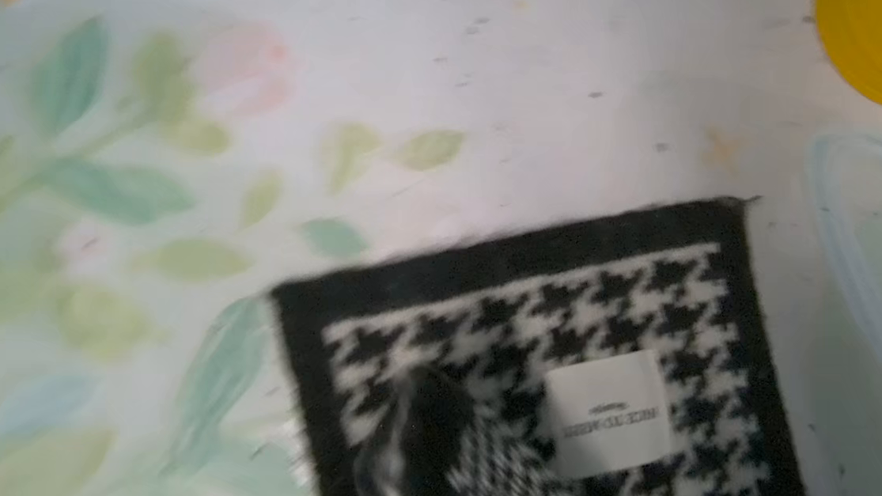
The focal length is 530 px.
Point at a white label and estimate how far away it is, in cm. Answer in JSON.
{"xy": [611, 413], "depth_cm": 21.9}
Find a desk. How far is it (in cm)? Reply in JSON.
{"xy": [466, 14], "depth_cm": 24.8}
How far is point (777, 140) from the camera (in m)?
0.260
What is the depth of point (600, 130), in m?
0.248
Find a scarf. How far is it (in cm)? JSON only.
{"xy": [672, 293], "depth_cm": 23.5}
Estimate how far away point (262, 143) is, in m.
0.225
